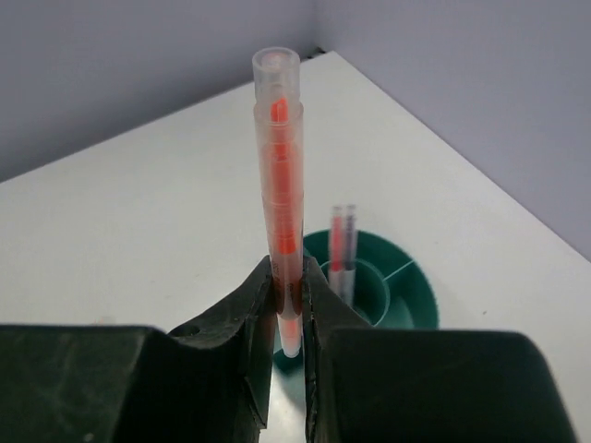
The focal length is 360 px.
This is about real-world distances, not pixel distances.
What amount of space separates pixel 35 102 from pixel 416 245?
547 mm

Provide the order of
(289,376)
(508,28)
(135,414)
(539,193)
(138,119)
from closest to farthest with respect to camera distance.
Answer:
(135,414)
(289,376)
(508,28)
(539,193)
(138,119)

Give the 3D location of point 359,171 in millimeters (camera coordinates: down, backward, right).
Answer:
(-65, -493, 76)

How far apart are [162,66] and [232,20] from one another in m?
0.13

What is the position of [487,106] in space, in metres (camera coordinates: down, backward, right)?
(-0.137, -0.437, 0.223)

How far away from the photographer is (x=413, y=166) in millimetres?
494

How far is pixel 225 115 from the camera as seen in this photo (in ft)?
1.85

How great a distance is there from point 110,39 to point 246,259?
368 millimetres

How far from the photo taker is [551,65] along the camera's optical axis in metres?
0.35

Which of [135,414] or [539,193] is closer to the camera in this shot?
[135,414]

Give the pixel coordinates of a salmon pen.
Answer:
(280, 185)

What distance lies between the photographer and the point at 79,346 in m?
0.03

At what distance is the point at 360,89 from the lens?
1.939 feet

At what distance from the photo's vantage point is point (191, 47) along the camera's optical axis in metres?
0.57

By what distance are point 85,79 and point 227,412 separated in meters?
0.59

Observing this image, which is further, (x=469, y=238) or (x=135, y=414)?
(x=469, y=238)

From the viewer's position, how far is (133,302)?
395mm

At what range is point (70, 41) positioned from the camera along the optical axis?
47.4 cm
